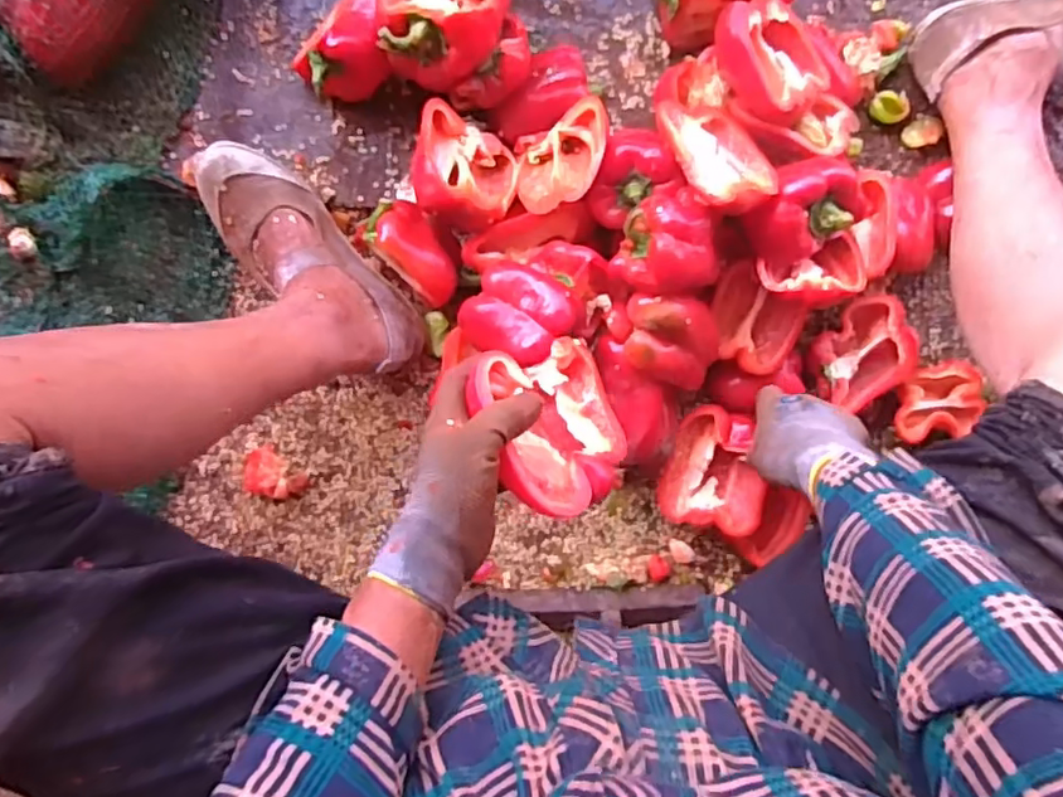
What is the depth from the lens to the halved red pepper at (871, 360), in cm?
69.2
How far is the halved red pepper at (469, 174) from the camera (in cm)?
60.5
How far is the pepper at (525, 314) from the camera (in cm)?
59.4
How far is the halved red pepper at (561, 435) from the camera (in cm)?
48.1
